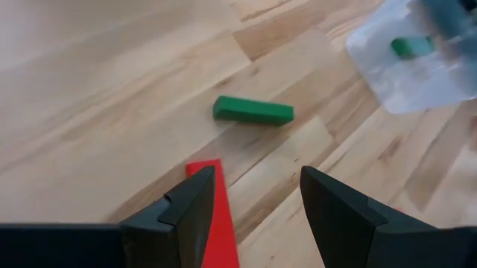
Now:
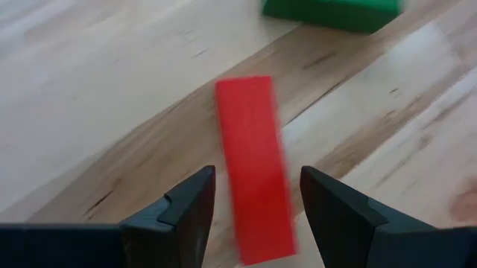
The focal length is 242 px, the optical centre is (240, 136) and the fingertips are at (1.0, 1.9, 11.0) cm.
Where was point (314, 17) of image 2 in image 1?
[245, 120]
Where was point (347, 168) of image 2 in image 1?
[267, 213]
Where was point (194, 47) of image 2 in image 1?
[172, 140]
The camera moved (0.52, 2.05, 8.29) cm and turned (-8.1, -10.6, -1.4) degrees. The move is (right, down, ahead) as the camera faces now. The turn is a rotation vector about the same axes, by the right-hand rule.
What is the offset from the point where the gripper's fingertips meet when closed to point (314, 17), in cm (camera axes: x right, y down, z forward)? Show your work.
Same point in image 1: (245, 120)
Lens distortion: small
Without the rotation = (245, 120) rotated by (8.1, 10.6, 1.4) degrees = (292, 85)
Shift in y = 85 − 17 = 68 px
Pixels from centre = 85 − 136 = -51 px
Depth = (focal length × move down − pixels from centre × move ahead) / shift = (242 × 2.05 − (-51) × 8.29) / 68 = (496.1 − (-422.79)) / 68 = 918.89 / 68 = 13.5 cm
Right of the camera = (x − centre x) × depth / focal length = (314 − 240) × 13.5 / 242 = 4.1 cm
Down from the camera = (y − centre y) × depth / focal length = (17 − 136) × 13.5 / 242 = -6.6 cm
From the fingertips = (right, down, depth) − fingertips = (4.1, -6.6, 13.5) − (1.0, 1.9, 11.0) = (3.1, -8.5, 2.5) cm
If I closed now, would that point be between the fingertips? no
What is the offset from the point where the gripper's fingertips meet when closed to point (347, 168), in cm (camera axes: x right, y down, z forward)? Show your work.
Same point in image 1: (267, 213)
Lens distortion: small
Without the rotation = (267, 213) rotated by (8.1, 10.6, 1.4) degrees = (311, 180)
Shift in x = 311 − 347 = -36 px
Pixels from centre = 311 − 240 = 71 px
Depth = (focal length × move right − pixels from centre × move ahead) / shift = (242 × 0.52 − 71 × 8.29) / (-36) = (125.84 − 588.59) / (-36) = -462.75 / (-36) = 12.9 cm
Right of the camera = (x − centre x) × depth / focal length = (347 − 240) × 12.9 / 242 = 5.7 cm
Down from the camera = (y − centre y) × depth / focal length = (168 − 136) × 12.9 / 242 = 1.7 cm
From the fingertips = (right, down, depth) − fingertips = (5.7, 1.7, 12.9) − (1.0, 1.9, 11.0) = (4.7, -0.2, 1.9) cm
If I closed now, would that point be between the fingertips? no
